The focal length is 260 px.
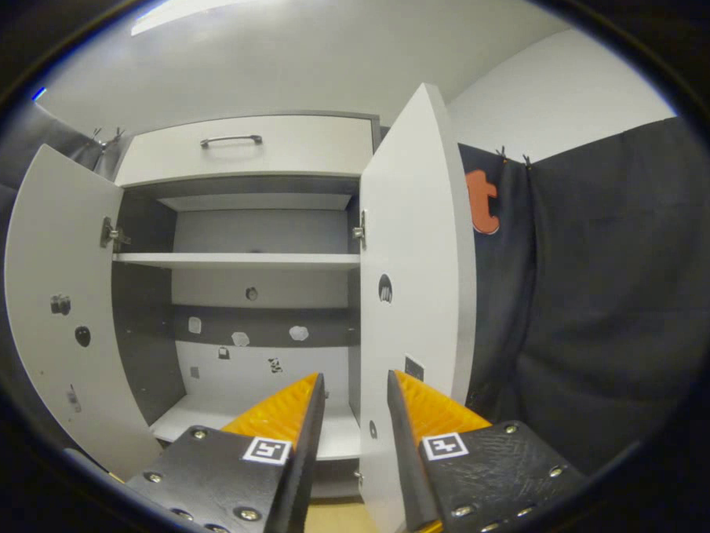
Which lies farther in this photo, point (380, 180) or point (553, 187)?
point (553, 187)

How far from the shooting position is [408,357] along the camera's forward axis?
0.675ft

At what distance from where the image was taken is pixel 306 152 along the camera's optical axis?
38.7 cm

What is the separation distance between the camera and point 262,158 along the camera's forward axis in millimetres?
370

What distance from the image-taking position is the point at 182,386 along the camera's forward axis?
20.55 inches

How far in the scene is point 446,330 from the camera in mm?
153

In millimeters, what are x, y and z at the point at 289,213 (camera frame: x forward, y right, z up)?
(628, -170, 154)

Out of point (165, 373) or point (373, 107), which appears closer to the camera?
point (165, 373)

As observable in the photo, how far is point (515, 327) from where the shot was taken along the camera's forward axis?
826 millimetres

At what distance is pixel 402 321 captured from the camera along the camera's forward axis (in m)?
0.224

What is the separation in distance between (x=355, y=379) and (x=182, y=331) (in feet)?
1.539

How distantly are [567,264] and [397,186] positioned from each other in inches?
34.76

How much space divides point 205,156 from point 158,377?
560mm

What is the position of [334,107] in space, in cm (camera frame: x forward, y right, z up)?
(171.2, -16.1, 147.5)

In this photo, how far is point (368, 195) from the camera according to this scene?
0.337 meters

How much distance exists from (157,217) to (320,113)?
0.450m

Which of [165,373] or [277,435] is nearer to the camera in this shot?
[277,435]

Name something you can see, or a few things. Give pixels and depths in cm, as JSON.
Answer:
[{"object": "top drawer", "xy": [249, 149], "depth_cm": 36.6}]
